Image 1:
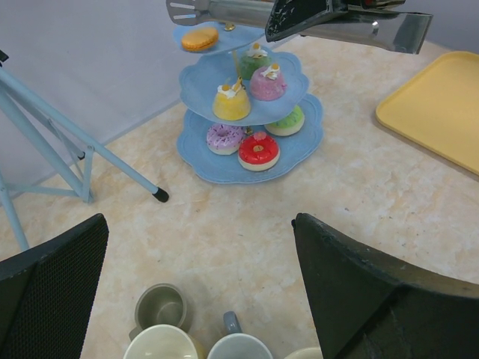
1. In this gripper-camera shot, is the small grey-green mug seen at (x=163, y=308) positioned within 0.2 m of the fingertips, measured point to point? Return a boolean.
false
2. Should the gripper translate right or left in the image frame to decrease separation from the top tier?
right
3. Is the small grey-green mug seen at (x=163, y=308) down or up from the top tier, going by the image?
down
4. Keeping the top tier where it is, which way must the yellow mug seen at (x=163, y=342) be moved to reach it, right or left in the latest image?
right
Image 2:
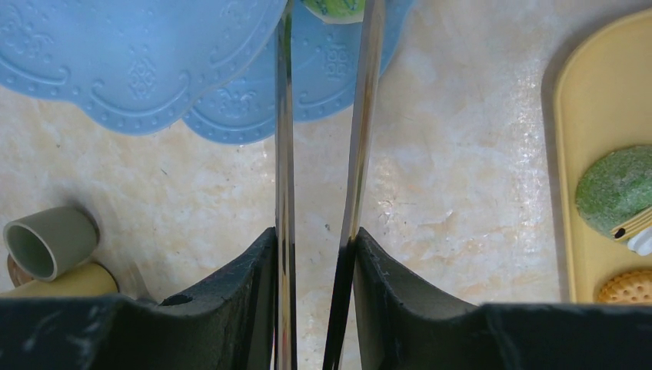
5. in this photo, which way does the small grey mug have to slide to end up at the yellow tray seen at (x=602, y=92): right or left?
right
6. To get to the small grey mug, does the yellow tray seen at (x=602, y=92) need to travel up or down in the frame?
down
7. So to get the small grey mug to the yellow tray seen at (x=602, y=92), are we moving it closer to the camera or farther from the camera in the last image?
closer
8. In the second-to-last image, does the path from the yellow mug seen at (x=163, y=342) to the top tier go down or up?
up
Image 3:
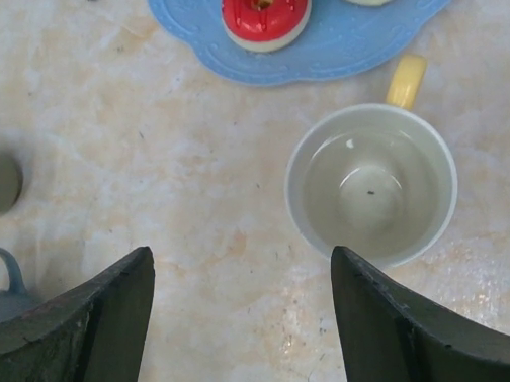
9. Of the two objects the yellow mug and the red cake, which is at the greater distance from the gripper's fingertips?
the red cake
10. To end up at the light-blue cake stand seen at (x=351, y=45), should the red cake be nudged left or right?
right
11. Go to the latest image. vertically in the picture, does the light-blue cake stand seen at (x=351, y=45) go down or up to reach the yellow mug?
down
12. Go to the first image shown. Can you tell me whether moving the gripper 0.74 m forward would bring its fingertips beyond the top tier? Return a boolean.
true
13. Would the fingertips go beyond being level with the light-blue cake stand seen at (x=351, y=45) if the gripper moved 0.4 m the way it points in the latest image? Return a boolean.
true
